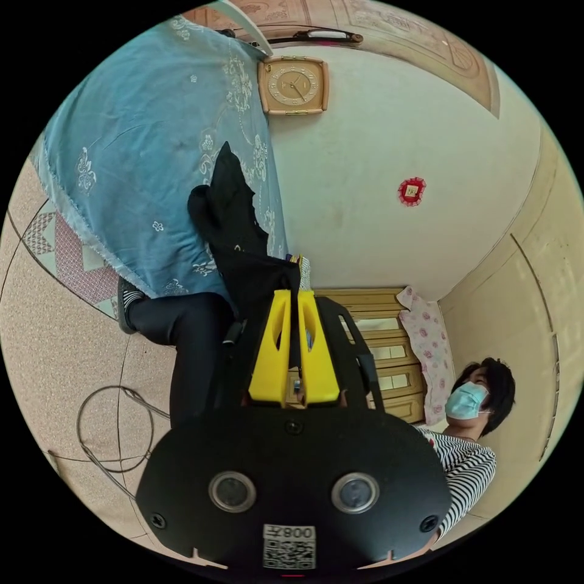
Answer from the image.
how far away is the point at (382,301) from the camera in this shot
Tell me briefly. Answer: Looks like 7.1 feet.
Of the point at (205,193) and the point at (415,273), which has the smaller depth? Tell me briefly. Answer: Looks like the point at (205,193).
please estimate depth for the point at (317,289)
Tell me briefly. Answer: 7.7 feet.
